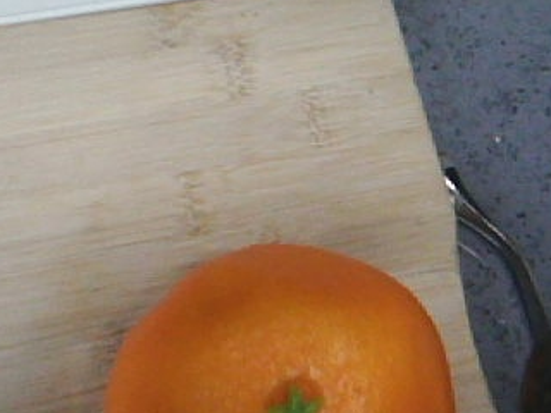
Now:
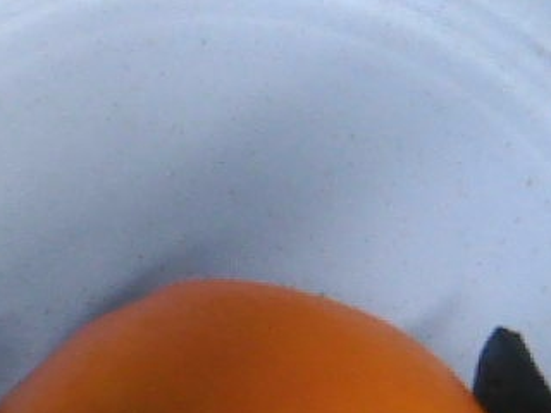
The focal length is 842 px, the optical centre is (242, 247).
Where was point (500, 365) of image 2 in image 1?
on the gripper
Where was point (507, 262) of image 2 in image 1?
out of view
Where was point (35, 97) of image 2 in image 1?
out of view
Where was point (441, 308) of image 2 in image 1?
out of view
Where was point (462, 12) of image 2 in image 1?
out of view
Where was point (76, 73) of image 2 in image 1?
out of view
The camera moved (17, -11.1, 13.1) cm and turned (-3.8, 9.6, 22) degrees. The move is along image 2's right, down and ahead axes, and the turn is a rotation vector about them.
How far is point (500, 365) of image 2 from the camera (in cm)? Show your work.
In image 1: it moves with the camera, so can't triangulate
Depth by eye ≈ 11.2 cm
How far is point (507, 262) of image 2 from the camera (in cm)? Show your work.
In image 1: out of view, so can't triangulate
Depth by eye ≈ 16.7 cm
